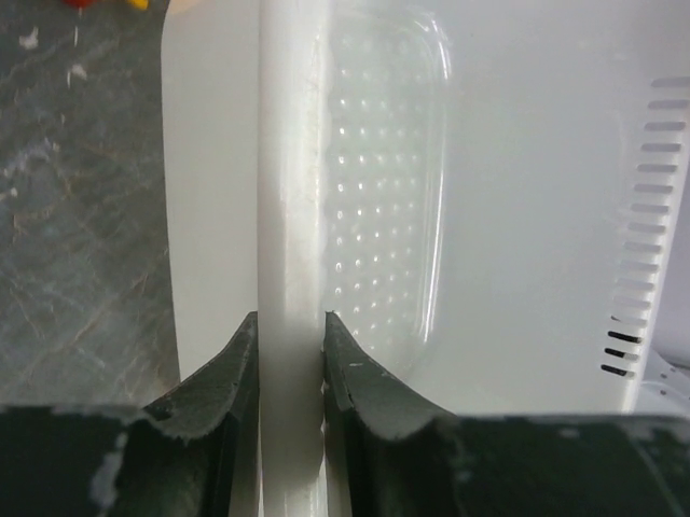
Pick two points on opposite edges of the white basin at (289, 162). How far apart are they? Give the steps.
Physical span ≈ 28.8 cm
Edge pixels: (171, 257), (666, 257)
Span in pixels = 666 - 171 = 495 px
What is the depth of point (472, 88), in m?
0.320
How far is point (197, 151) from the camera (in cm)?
23.3
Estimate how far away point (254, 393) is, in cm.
8.3
